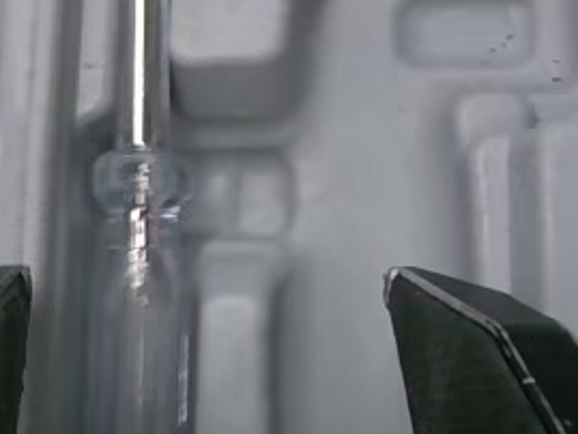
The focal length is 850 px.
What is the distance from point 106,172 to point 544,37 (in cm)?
5.9

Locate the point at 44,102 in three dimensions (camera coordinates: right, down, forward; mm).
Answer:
(-32, -15, 108)

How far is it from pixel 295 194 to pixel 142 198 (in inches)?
0.79

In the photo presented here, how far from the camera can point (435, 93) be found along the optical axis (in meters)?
0.11

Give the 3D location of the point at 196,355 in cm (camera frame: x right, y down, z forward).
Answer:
(-1.2, 1.8, 10.8)

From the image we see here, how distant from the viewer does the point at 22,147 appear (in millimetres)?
107

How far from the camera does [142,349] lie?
10.8 centimetres

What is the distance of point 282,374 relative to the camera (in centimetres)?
10.7

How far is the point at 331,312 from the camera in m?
0.11

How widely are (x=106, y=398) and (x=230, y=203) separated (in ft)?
0.10

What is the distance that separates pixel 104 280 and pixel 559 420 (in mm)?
61

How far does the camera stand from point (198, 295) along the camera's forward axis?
0.11 metres

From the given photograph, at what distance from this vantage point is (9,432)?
101 millimetres

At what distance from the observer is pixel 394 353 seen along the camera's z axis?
105 mm
